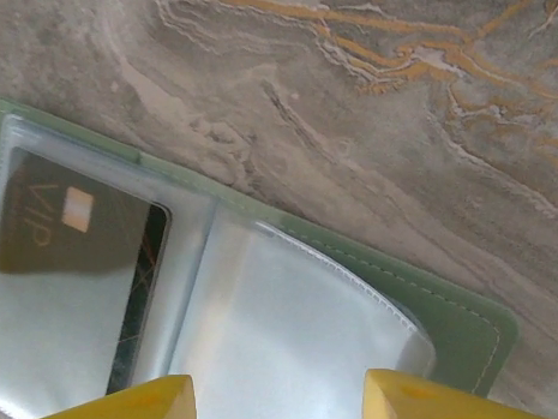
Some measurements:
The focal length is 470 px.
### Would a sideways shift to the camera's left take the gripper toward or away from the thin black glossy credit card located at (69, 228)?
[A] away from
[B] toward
B

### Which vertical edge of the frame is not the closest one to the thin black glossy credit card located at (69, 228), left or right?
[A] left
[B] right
B

